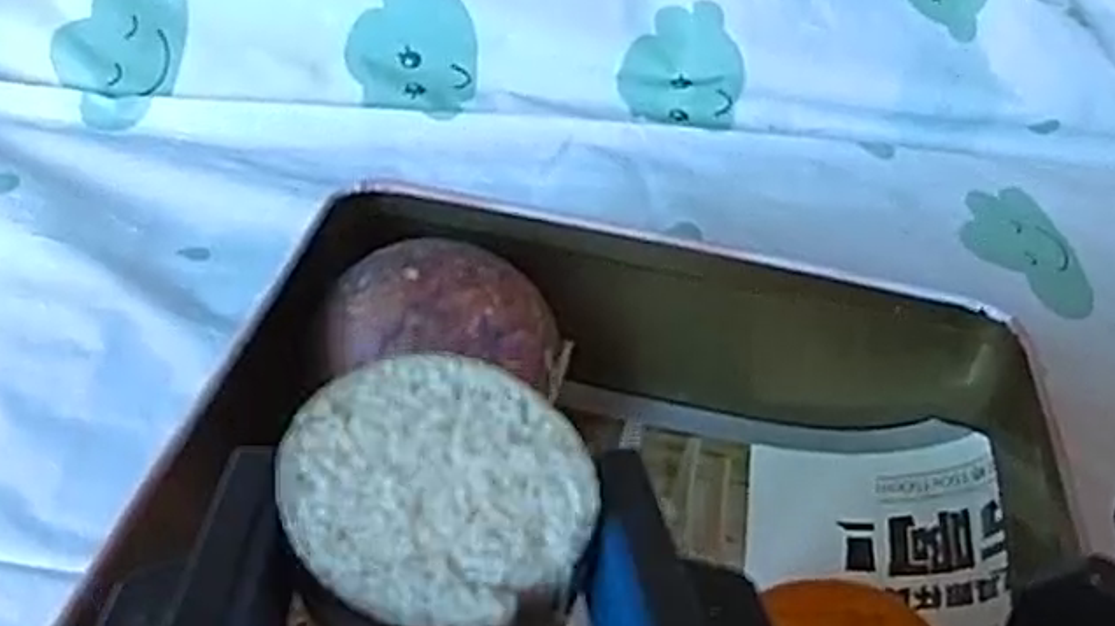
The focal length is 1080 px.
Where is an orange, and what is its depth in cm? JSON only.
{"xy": [849, 621], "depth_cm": 14.7}
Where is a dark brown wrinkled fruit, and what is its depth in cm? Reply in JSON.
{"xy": [421, 297], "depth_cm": 19.3}
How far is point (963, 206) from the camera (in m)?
0.331
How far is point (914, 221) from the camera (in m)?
0.319
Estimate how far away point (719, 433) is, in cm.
23.1
